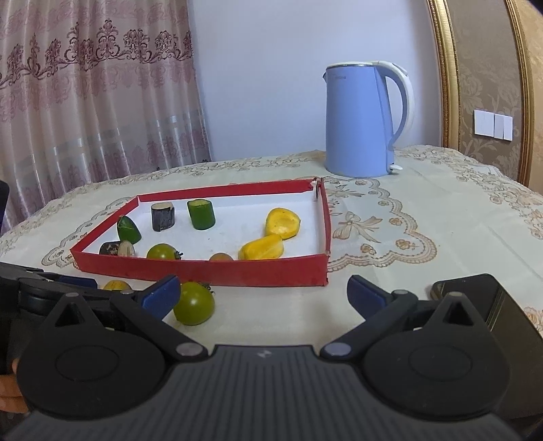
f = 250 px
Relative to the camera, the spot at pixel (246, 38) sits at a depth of 106 cm.
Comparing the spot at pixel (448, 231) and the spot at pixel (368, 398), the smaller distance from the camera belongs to the spot at pixel (368, 398).
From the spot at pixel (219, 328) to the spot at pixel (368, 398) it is 17 cm.
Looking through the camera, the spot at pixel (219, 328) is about 19 cm away.
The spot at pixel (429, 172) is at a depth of 46 cm.
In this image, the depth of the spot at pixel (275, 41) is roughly 102 cm.
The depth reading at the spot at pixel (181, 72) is 123 cm.
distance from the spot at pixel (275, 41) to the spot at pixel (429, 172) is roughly 98 cm
